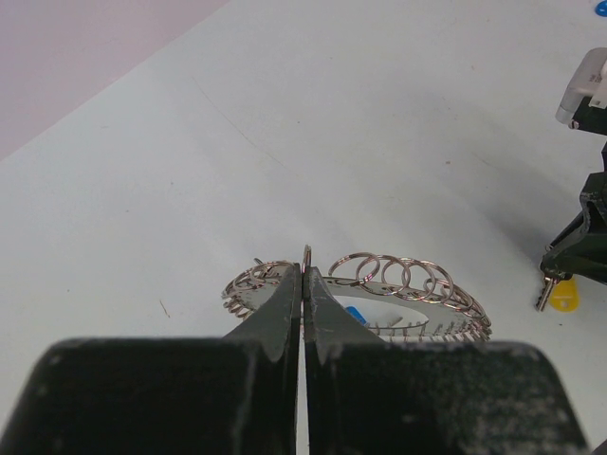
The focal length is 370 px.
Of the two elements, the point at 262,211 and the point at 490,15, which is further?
the point at 490,15

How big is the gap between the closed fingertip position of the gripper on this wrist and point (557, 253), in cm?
23.4

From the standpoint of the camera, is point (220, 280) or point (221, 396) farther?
point (220, 280)

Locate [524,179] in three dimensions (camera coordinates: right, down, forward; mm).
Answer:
(212, -50, 359)

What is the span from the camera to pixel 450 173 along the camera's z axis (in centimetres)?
38.0

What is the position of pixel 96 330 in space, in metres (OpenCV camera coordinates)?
(-0.231, 0.109, 0.402)

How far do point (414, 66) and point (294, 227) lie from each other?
0.818 feet

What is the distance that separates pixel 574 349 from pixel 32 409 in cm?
36.2

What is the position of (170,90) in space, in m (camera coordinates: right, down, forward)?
(-0.199, -0.204, 0.538)

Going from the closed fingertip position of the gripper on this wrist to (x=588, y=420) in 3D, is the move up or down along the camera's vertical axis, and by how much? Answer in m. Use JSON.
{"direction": "down", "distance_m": 0.124}

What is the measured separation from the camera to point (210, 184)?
44.8 cm

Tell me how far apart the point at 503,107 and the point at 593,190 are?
0.21 meters

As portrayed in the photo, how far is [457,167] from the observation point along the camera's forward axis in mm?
381

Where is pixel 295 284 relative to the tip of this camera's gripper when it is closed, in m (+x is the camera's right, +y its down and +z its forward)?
(-0.002, 0.000, -0.028)

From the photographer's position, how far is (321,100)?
461 mm

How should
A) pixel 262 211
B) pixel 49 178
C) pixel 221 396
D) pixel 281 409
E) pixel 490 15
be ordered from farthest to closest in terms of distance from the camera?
1. pixel 49 178
2. pixel 490 15
3. pixel 262 211
4. pixel 281 409
5. pixel 221 396

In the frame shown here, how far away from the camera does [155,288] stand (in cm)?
40.7

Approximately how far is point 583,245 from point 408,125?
0.727 ft

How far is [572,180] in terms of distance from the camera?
1.140 feet

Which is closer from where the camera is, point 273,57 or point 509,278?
point 509,278

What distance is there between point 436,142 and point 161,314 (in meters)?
0.35

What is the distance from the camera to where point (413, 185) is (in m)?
0.38

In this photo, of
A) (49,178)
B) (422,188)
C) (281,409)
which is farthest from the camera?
(49,178)

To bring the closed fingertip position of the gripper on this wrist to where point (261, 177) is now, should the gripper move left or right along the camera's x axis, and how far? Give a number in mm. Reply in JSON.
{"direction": "left", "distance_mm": 51}

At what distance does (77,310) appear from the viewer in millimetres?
419

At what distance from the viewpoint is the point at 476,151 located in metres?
0.38

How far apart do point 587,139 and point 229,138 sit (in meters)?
0.39
